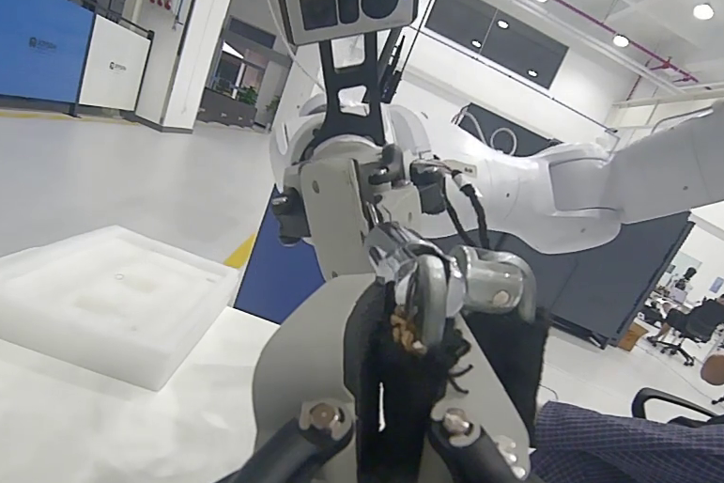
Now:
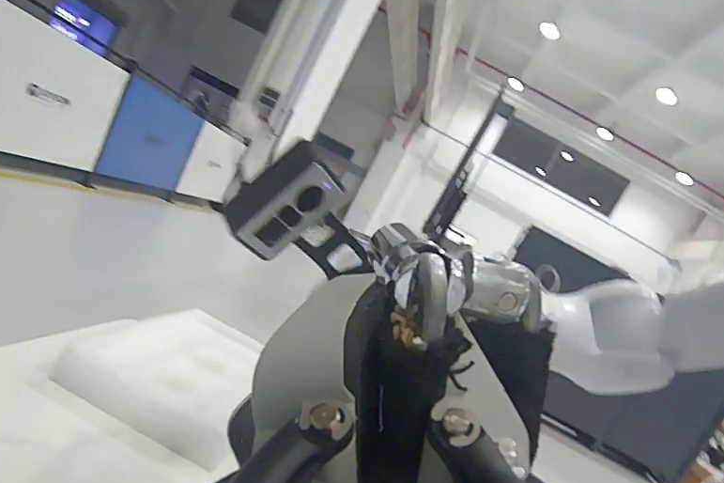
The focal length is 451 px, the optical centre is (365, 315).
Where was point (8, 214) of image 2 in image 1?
out of view
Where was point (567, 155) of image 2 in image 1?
[503, 23]
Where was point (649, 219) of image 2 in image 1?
[587, 88]
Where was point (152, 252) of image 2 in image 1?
[65, 176]
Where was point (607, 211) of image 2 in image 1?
[545, 83]
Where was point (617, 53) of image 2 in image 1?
out of view
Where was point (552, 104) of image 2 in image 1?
out of view
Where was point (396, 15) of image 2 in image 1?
out of view
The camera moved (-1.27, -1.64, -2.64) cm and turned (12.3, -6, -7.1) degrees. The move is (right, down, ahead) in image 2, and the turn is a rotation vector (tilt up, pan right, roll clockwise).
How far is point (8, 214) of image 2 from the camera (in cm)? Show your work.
Match in image 1: out of view, so can't triangulate
Estimated depth ≈ 261.8 cm
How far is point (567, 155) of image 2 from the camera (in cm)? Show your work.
Match in image 1: (503, 23)
Lens distortion: too large to triangulate
Estimated depth ≈ 730.9 cm
